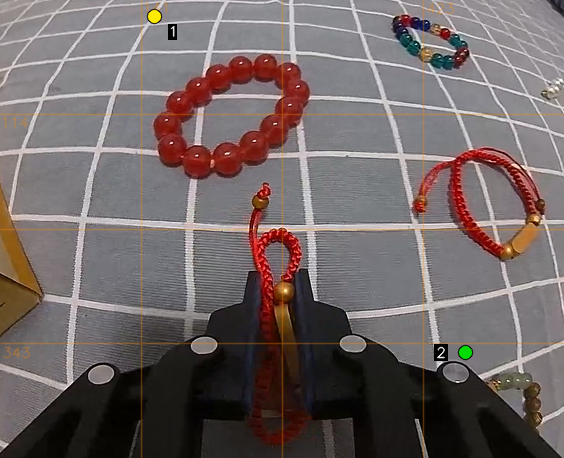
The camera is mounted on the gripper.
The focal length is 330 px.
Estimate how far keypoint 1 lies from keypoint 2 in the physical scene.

0.275 metres.

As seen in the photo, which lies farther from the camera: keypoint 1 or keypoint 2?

Keypoint 1.

